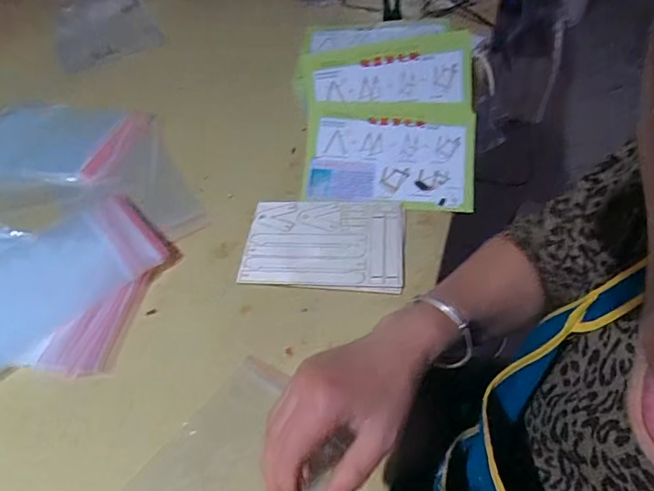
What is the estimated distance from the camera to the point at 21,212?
0.623 m

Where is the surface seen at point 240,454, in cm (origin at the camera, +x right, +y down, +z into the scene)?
(-7.4, 17.8, 40.0)

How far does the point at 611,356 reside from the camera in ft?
0.929

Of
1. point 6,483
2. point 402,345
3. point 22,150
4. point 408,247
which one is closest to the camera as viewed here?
point 402,345

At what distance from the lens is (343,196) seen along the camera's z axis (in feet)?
1.960

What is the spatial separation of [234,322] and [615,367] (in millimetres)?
344

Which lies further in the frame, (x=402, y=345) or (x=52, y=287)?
(x=52, y=287)

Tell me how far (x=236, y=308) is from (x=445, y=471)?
26.0cm

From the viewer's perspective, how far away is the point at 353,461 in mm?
313

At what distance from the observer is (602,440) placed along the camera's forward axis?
0.254 meters

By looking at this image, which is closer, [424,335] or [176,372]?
[424,335]

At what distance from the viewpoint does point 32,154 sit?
85.0 cm

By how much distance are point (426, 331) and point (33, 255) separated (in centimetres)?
47.2

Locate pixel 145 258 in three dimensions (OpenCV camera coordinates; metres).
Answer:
(-0.204, 0.014, 0.530)

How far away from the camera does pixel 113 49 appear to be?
0.957 meters

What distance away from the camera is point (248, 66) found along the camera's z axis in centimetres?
120.9

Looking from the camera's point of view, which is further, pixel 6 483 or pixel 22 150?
pixel 22 150

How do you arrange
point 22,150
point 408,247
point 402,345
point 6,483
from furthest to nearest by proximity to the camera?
point 22,150
point 408,247
point 6,483
point 402,345

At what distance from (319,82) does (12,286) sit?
17.55 inches

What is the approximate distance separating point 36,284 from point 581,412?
552 millimetres

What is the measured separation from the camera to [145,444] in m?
0.417

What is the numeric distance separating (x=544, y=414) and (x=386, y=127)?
405 mm

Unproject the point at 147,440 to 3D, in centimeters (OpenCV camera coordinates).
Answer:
(-16.0, 17.4, 41.9)
